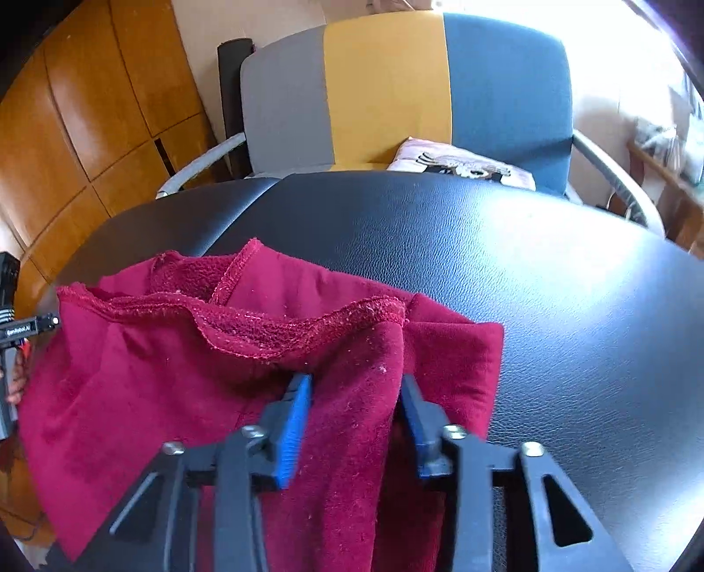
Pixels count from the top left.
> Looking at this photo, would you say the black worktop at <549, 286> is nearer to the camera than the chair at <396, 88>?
yes
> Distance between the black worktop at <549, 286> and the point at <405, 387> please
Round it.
6 in
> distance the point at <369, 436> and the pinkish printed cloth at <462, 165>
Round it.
26 in
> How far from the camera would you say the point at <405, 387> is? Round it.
4 in
